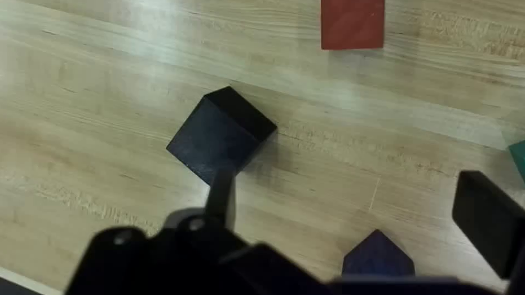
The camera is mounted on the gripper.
Q: If you number the objects in this photo along a horizontal line so that the small black cube at <226, 129> gets a larger number than the red cube at <351, 3>, do you start counting from the right or left?
A: right
Q: To group a napkin with the red cube at <351, 3>, which side of the photo, right or left, should it be placed on?
A: right
